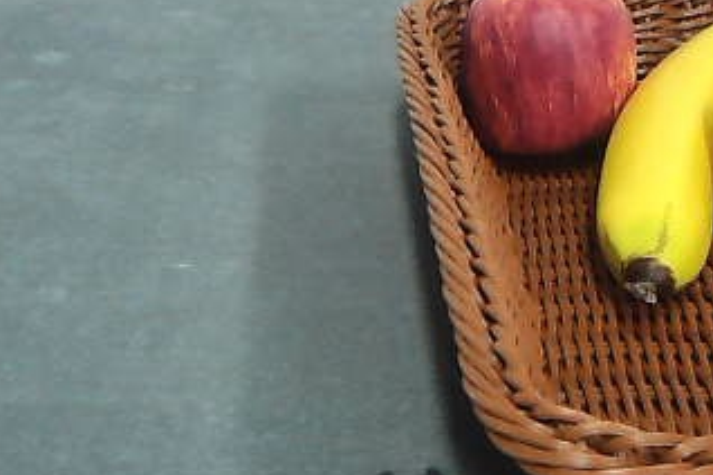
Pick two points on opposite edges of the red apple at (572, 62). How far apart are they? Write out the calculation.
True size ≈ 6.5 cm
Edge pixels: (465, 62), (635, 62)
Apparent size = 635 − 465 = 170 px
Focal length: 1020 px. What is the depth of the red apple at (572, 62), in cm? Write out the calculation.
Distance from the camera = focal length × true size / apparent size = 1020 × 6.5 / 170 = 39.0 cm
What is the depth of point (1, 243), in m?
0.38
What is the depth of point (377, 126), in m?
0.47
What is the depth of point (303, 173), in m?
0.43
